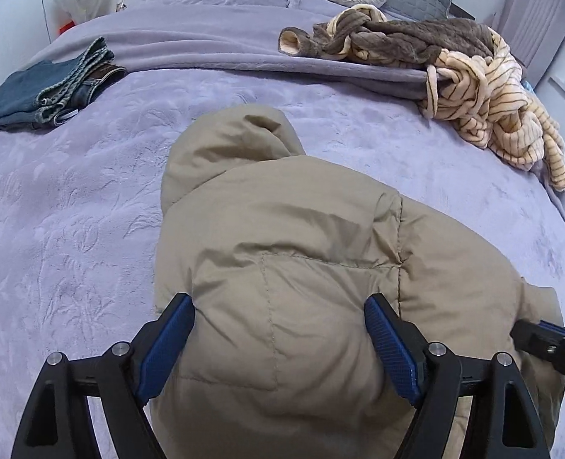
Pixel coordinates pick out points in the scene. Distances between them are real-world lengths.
Based on this photo, what's the distance between point 269,374 and point 147,337? No need to be exact. -> 4 centimeters
So how far away from us is point 329,445 in this picture? No need to be exact. -> 8 centimeters
Is point 87,299 more than 7 centimeters from where the picture was taken? Return a boolean. -> true
Is point 147,337 in front of point 234,274, as seen from the camera? Return a boolean. -> true
Please verify whether the lens is less than 3 centimeters from point 269,374. Return a boolean. -> false
Using depth, how far is point 329,445 from point 284,399? No need to be exact. -> 3 centimeters
